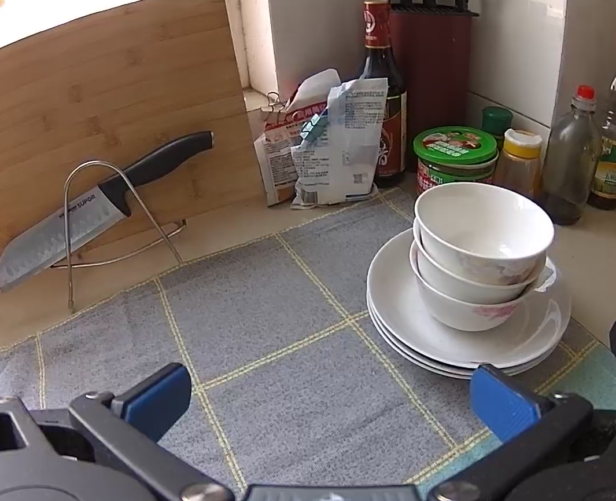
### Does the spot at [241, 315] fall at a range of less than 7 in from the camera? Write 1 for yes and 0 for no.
0

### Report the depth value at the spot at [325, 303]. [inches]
Approximately 16.5 in.

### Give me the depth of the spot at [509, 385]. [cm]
Close to 11.2 cm.

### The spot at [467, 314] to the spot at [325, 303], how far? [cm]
Roughly 14.9 cm.

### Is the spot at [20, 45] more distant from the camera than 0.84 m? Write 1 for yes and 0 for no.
0

